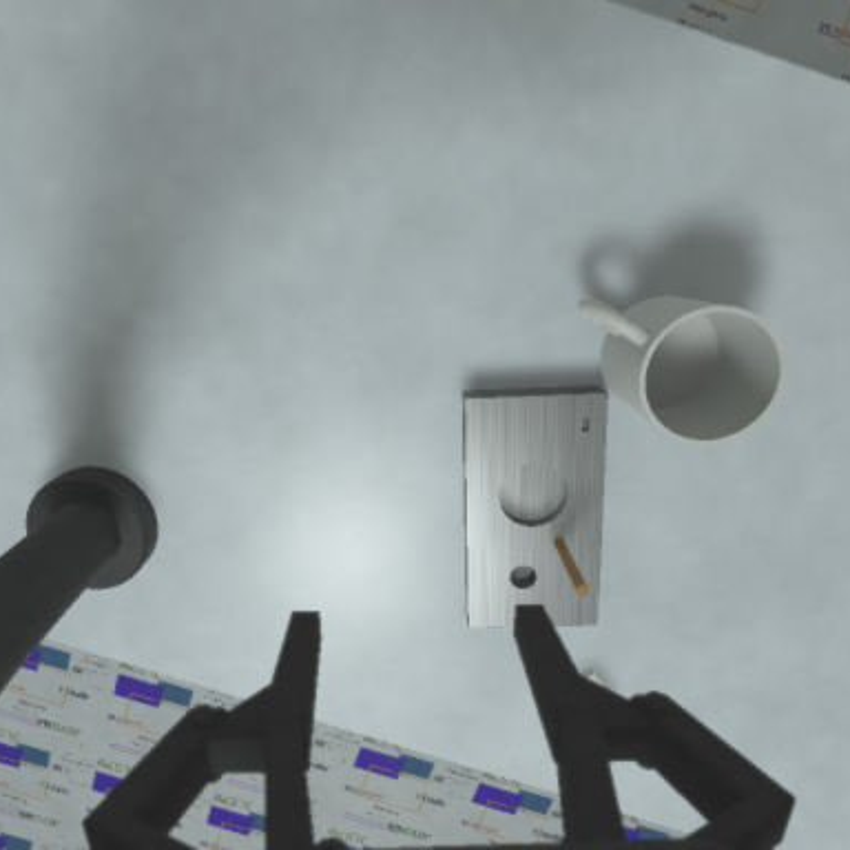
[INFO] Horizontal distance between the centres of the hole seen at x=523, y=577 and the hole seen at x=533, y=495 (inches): 2.4 in
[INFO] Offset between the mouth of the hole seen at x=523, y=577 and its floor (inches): 0.5 in
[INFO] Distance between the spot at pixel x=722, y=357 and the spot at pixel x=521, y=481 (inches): 5.9 in
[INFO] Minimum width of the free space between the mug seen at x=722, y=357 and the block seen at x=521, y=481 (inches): 0.2 in
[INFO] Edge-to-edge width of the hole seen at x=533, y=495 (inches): 1.8 in
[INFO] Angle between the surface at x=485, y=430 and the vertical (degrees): 90°
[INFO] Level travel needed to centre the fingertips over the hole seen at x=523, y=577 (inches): 5.9 in
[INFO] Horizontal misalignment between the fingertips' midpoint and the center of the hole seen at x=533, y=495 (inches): 4.1 in
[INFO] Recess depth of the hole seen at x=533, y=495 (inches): 0.4 in
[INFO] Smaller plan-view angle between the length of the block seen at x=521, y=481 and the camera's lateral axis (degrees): 88°
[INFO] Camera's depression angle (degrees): 74°
